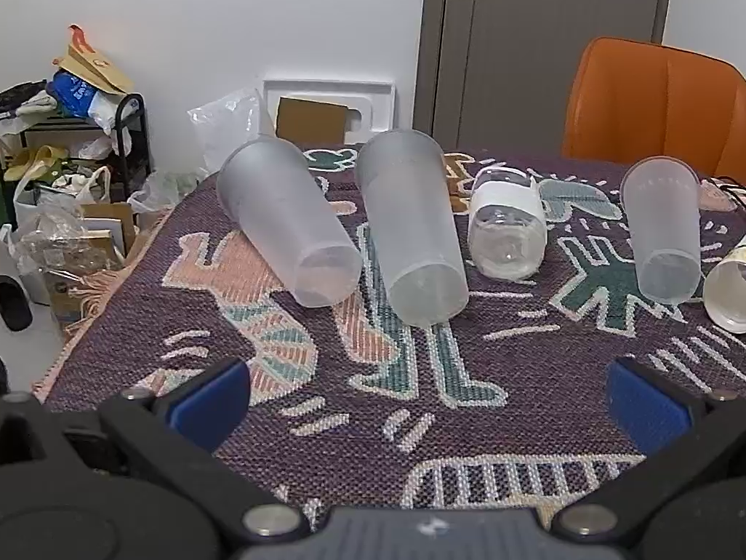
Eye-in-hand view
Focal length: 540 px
Q: To drop the patterned cloth at [488, 409] out of the shot soonest, which way should the camera pan, right or left?
[1] right
[2] left
A: 2
Q: To hold on to the part of the patterned cloth at [488, 409] with a single half-width crop, which side should I cut away, right or left?
[1] right
[2] left
A: 2
